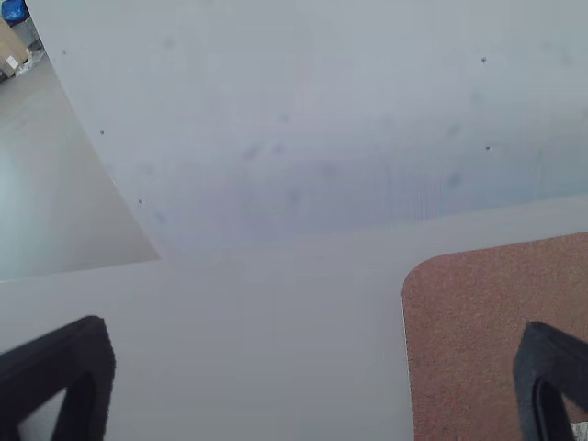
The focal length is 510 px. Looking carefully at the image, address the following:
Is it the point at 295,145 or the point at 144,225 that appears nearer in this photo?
the point at 295,145

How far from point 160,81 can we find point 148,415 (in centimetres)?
45.9

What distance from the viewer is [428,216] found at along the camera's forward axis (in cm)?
82.6

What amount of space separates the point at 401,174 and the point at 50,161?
7.855 ft

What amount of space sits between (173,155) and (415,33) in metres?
0.399

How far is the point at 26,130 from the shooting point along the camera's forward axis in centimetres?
296.3

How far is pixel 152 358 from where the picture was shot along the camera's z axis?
0.403 metres

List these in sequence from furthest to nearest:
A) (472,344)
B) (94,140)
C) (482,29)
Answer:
(94,140), (482,29), (472,344)

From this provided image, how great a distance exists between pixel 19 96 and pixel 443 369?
14.667ft

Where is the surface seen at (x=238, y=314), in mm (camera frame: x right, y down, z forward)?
(-66, 71, 418)

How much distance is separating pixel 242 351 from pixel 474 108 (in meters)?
0.482

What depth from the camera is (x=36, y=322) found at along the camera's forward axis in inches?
18.29

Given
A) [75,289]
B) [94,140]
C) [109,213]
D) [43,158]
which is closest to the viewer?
[75,289]

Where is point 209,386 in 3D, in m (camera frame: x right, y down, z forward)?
(-0.084, 0.123, 0.374)

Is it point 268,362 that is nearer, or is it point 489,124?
point 268,362

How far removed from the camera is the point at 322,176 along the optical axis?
30.24 inches

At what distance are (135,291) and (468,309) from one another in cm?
30.7

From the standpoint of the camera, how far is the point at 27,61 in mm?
4189

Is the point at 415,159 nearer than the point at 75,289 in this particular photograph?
No

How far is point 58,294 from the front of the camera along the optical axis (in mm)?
487

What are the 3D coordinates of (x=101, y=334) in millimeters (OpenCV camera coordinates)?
(-42, 21, 90)

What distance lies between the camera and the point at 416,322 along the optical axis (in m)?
0.369

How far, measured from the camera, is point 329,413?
33.6 cm
